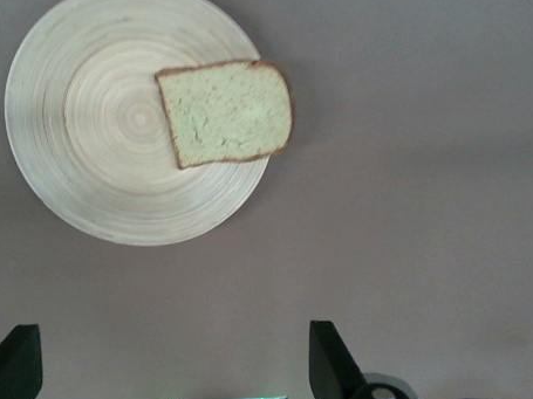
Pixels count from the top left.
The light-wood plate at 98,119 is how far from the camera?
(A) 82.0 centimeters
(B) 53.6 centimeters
(B)

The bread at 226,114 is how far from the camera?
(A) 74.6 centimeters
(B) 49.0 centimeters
(B)

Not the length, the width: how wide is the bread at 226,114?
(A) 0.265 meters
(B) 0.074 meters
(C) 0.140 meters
(C)

